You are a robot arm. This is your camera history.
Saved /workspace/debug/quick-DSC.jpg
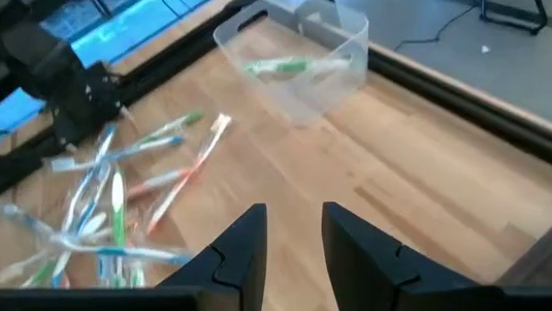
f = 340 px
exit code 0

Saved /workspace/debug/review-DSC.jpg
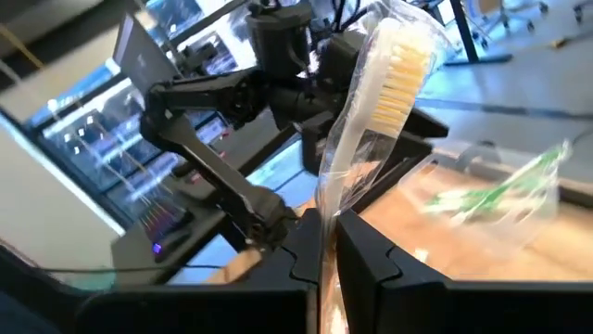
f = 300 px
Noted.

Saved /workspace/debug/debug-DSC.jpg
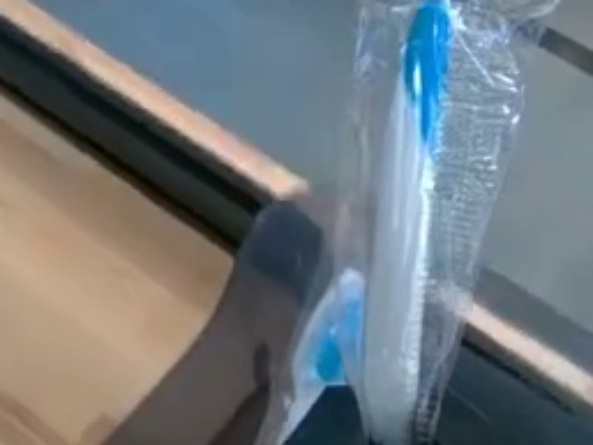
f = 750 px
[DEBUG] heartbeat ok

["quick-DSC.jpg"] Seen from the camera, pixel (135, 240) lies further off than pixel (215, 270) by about 33 centimeters.
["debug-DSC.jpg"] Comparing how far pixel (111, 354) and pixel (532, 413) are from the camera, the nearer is pixel (532, 413).
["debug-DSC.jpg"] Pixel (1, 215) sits 27 centimeters from the camera.
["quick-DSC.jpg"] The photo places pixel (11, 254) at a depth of 45 centimeters.
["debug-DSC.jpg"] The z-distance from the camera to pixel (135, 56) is 155 centimeters.
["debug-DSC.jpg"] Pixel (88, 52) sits 31 centimeters from the camera.
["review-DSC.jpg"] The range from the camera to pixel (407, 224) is 56 centimeters.
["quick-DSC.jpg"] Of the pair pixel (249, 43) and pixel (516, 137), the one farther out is pixel (249, 43).
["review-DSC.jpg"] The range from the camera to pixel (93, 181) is 328 centimeters.
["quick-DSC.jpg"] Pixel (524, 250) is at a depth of 27 centimeters.
